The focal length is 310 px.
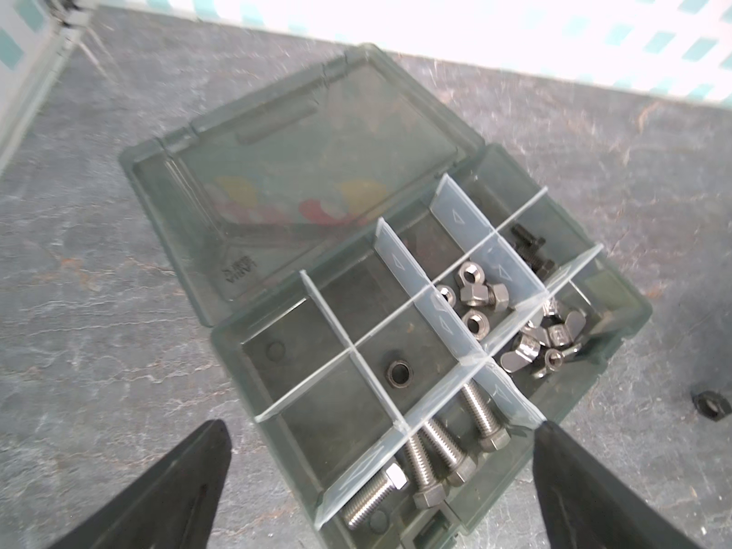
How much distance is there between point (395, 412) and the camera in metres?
0.20

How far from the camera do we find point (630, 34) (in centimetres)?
38.0

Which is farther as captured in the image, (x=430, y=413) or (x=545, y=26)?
(x=545, y=26)

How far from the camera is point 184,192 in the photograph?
300mm

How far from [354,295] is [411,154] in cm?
16.2

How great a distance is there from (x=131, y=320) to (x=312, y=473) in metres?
0.19

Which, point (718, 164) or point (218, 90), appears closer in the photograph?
point (218, 90)

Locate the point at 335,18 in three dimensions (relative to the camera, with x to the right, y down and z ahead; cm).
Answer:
(-4.0, -31.7, 39.7)

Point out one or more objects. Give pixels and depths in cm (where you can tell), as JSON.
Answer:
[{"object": "black screw", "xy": [534, 260]}, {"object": "box lid", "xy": [288, 166], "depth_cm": 31.9}]

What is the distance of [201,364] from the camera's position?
0.26 m

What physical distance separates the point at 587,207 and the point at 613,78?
0.25m

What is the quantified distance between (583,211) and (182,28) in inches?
20.23

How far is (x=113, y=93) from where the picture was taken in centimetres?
33.2

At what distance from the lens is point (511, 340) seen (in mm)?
275

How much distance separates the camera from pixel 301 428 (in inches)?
9.59

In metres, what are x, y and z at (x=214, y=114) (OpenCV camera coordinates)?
(-0.157, -0.156, 0.322)

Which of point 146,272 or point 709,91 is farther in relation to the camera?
point 709,91

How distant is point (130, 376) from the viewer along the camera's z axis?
0.25 meters
